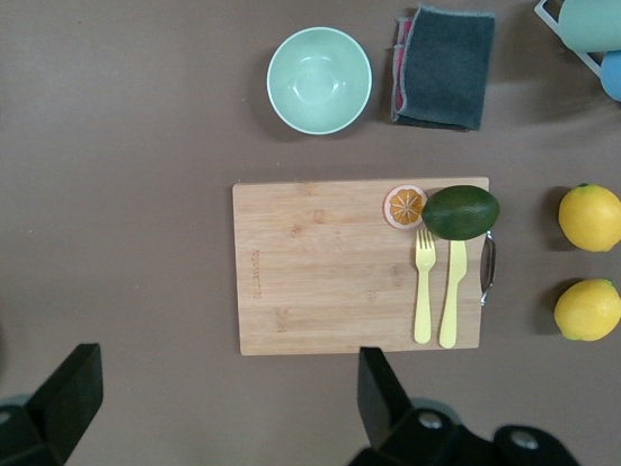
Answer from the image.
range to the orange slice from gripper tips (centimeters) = 44.1
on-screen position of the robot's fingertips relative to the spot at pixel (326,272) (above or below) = below
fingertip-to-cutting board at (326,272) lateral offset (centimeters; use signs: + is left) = -9.9
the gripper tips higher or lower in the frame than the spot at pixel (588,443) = higher
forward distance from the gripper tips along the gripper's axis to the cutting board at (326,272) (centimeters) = 40.9
